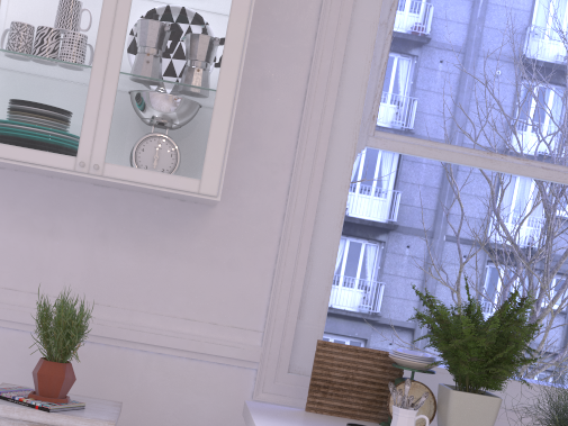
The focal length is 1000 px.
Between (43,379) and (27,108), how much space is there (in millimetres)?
823

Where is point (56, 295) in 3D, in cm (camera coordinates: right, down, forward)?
(-79, 28, 342)

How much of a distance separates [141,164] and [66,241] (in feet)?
1.76

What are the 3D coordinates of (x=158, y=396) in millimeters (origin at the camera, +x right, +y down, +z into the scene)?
(-442, 642, 3448)

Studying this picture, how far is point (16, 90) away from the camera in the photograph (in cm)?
304

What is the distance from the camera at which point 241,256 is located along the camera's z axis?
11.5 ft

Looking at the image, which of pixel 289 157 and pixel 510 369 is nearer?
pixel 510 369

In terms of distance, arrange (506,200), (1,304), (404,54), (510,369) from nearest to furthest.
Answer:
(510,369) < (1,304) < (404,54) < (506,200)

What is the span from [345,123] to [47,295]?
121cm

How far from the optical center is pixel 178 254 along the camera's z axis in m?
3.47

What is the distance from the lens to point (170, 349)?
3443 millimetres

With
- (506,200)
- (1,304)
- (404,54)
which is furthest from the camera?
(506,200)

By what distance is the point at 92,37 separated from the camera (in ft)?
10.1

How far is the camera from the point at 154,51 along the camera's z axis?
10.1 ft

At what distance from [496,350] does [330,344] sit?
0.53m

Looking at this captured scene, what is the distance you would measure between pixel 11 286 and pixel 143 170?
2.35ft

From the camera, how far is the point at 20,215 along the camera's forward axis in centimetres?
342

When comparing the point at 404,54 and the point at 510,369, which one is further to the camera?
the point at 404,54

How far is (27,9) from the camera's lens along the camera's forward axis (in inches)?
120

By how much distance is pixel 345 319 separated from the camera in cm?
690

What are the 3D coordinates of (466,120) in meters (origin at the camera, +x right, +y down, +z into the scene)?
(0.67, -0.34, 3.75)

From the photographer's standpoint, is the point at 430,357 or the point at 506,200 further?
the point at 506,200

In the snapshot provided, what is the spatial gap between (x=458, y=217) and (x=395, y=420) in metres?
4.47
